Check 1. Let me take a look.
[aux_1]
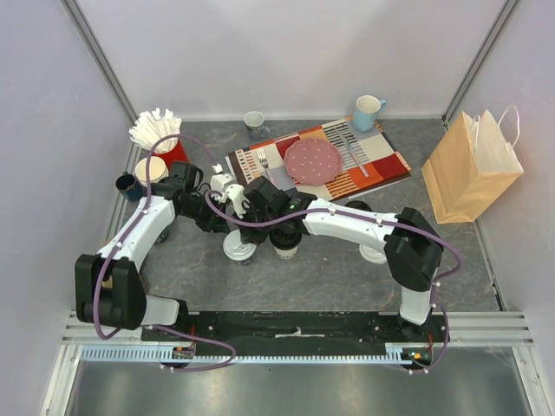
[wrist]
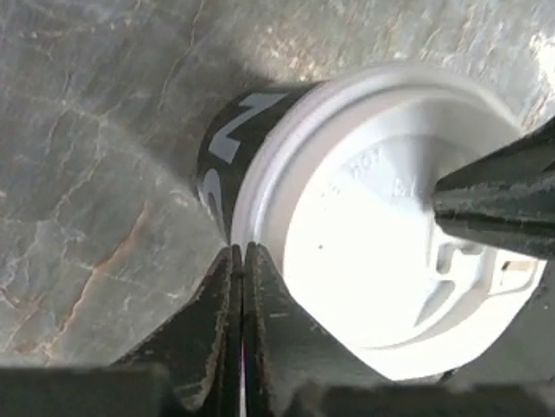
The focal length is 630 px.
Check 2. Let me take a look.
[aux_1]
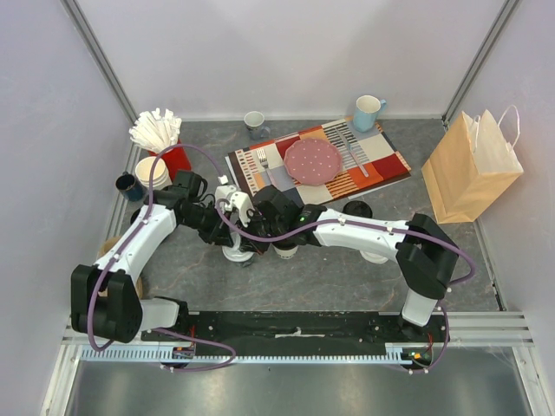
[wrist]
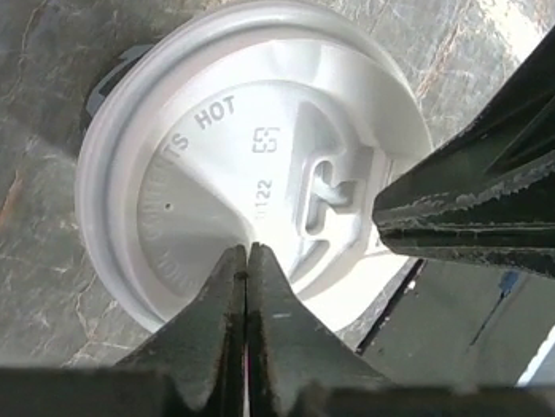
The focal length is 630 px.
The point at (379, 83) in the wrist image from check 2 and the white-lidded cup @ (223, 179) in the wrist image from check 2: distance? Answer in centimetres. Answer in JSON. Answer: {"value_cm": 4.4}
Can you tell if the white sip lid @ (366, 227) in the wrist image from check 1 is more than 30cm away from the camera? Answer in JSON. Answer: {"value": false}
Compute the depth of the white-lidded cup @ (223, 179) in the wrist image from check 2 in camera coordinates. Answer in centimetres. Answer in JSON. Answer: {"value_cm": 14.0}
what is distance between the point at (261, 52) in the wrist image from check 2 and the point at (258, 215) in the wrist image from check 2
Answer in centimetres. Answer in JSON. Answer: {"value_cm": 3.8}
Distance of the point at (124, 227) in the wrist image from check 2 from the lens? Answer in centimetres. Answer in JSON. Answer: {"value_cm": 13.4}
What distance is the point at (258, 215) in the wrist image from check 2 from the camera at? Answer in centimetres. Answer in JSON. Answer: {"value_cm": 14.7}
